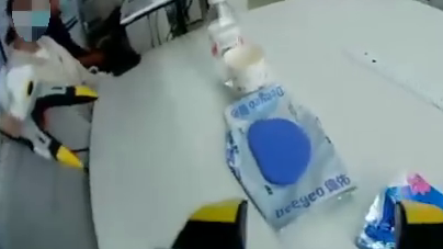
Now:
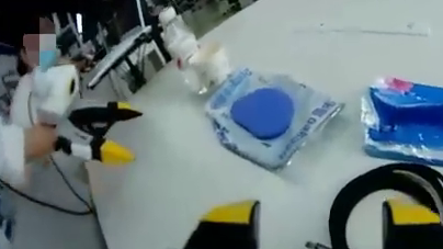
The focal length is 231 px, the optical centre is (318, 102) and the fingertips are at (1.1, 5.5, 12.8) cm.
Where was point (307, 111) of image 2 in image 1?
[320, 176]
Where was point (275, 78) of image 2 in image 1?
[305, 115]
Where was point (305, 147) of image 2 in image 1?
[303, 218]
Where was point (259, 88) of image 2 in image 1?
[285, 118]
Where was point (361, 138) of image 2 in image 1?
[357, 229]
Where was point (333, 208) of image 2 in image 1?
out of view
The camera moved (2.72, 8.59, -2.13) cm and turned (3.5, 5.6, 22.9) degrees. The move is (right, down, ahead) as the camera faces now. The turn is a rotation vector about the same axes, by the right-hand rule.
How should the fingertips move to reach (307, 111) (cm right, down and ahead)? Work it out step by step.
In image 1: (320, 176)
Lens distortion: small
Corrected for the turn = (320, 176) rotated by (-3.5, -5.6, -22.9) degrees = (330, 189)
Parallax in y = 189 - 111 = 78 px
Pixels from centre = 189 - 102 = 87 px
Depth = (focal length · move down - pixels from centre · move ahead) / parallax = (231 · 8.59 - 87 · (-2.13)) / 78 = (1984.29 - (-185.31)) / 78 = 2169.6 / 78 = 27.8 cm
Right of the camera = (x - centre x) · depth / focal length = (307 - 318) · 27.8 / 231 = -1.3 cm
Down from the camera = (y - centre y) · depth / focal length = (111 - 102) · 27.8 / 231 = 1.1 cm
From the fingertips = (right, down, depth) - fingertips = (-1.3, 1.1, 27.8) - (1.1, 5.5, 12.8) = (-2.4, -4.4, 15.0) cm
Between the fingers? no
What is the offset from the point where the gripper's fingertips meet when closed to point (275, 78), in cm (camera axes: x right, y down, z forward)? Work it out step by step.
In image 1: (305, 115)
Lens distortion: small
Corrected for the turn = (305, 115) rotated by (-3.5, -5.6, -22.9) degrees = (292, 138)
Parallax in y = 138 - 78 = 60 px
Pixels from centre = 138 - 102 = 36 px
Depth = (focal length · move down - pixels from centre · move ahead) / parallax = (231 · 8.59 - 36 · (-2.13)) / 60 = (1984.29 - (-76.68)) / 60 = 2060.97 / 60 = 34.3 cm
Right of the camera = (x - centre x) · depth / focal length = (275 - 318) · 34.3 / 231 = -6.4 cm
Down from the camera = (y - centre y) · depth / focal length = (78 - 102) · 34.3 / 231 = -3.6 cm
From the fingertips = (right, down, depth) - fingertips = (-6.4, -3.6, 34.3) - (1.1, 5.5, 12.8) = (-7.5, -9.1, 21.5) cm
Between the fingers? no
